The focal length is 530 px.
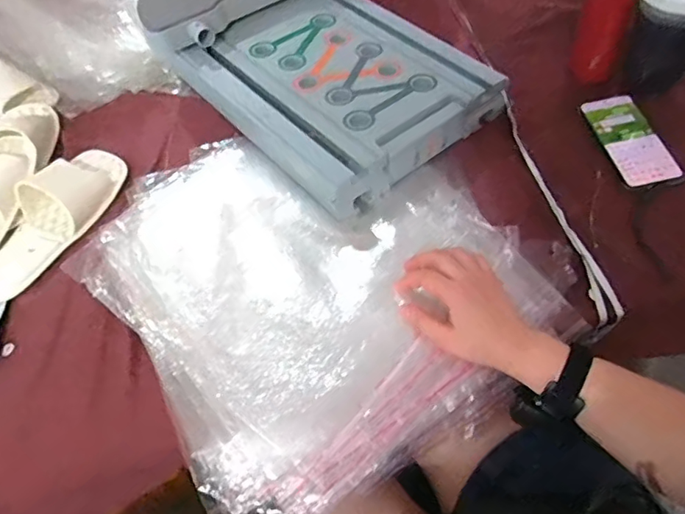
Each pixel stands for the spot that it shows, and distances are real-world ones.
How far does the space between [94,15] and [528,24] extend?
2.405 feet

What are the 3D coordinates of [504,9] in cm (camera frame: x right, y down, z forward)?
(29.6, -45.1, 93.8)

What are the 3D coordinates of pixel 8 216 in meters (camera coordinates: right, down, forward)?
(-0.426, -0.053, 0.726)

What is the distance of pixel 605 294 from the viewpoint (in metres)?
0.55

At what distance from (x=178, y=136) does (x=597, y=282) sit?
1.993 ft

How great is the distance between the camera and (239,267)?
0.60 metres

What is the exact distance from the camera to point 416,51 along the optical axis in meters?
0.75

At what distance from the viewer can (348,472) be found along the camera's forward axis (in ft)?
1.55

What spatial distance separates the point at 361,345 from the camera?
20.71 inches

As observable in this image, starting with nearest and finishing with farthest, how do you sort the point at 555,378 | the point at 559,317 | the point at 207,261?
1. the point at 555,378
2. the point at 559,317
3. the point at 207,261

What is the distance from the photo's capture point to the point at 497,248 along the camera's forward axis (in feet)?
1.92

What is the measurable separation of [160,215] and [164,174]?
3.16 inches

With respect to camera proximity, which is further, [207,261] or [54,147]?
[54,147]

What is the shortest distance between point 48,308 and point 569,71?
803mm

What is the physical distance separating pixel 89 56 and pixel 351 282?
0.59 m

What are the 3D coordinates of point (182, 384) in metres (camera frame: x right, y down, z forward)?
(-0.156, 0.126, 0.540)

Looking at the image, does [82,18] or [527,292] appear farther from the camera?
[82,18]

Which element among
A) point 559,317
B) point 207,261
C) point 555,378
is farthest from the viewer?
point 207,261

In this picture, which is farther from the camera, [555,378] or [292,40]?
[292,40]

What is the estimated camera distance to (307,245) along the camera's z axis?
623 millimetres

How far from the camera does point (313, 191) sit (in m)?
0.66

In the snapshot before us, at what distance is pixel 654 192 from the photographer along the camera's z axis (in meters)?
0.62

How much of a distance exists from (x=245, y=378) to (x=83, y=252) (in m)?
0.26
